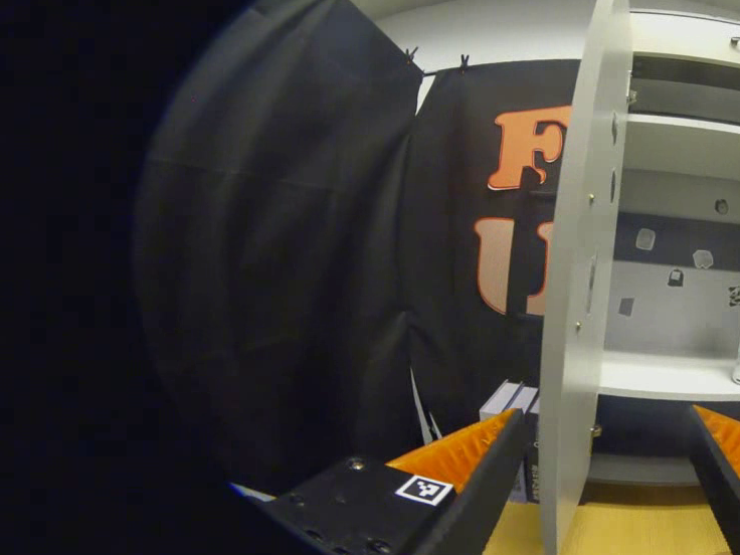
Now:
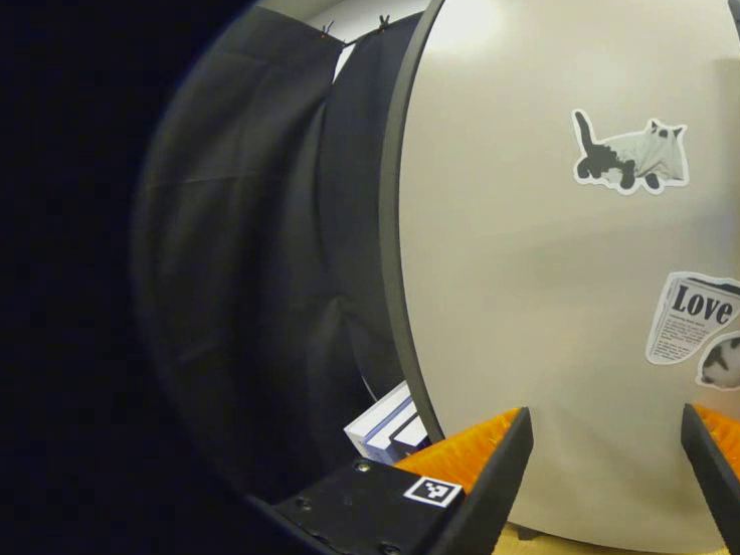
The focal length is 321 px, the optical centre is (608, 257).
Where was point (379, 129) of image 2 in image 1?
[462, 172]
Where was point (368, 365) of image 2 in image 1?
[421, 374]
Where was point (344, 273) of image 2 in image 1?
[413, 291]
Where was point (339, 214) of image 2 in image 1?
[416, 239]
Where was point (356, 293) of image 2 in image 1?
[422, 309]
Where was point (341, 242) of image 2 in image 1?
[415, 264]
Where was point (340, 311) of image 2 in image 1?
[403, 322]
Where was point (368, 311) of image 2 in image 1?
[431, 325]
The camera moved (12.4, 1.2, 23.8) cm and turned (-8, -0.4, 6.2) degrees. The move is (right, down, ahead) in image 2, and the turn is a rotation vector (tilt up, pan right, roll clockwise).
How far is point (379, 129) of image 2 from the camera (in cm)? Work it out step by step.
Same point in image 1: (462, 172)
Lens distortion: too large to triangulate
Estimated depth ≈ 65.6 cm
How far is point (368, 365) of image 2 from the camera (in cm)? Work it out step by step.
Same point in image 1: (421, 374)
Lens distortion: too large to triangulate
Estimated depth ≈ 69.7 cm
